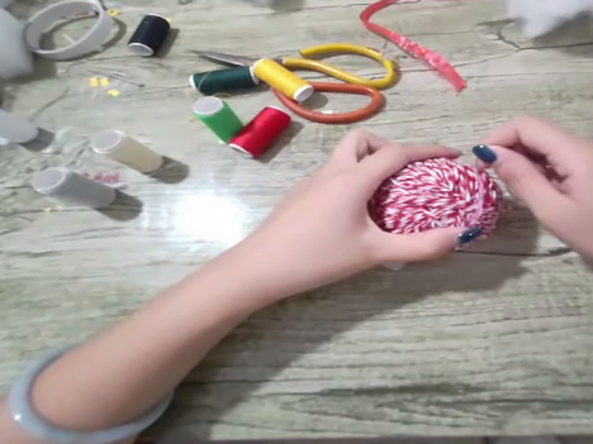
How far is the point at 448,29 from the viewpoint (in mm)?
314

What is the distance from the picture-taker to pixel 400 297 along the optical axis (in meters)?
0.265

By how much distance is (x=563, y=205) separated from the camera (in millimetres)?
170

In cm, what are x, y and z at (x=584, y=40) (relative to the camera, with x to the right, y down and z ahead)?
(25.6, -21.1, 28.1)

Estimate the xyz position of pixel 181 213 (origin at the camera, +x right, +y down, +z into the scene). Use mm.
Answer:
(-81, -11, 318)

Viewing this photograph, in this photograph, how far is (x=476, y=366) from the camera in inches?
9.61

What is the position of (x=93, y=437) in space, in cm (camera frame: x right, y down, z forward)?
(-8.7, 12.4, 23.5)

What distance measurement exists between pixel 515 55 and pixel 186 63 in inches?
11.95

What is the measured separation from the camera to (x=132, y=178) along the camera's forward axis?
1.112 feet

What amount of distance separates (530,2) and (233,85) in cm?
26.9

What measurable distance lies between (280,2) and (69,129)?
0.252 metres

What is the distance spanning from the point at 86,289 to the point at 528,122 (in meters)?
0.311

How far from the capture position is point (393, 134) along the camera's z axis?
296mm

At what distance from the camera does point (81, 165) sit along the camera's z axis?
13.82 inches

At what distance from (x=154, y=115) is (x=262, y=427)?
29.9 cm

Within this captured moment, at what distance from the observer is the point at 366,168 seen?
213mm

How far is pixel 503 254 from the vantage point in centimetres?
25.4
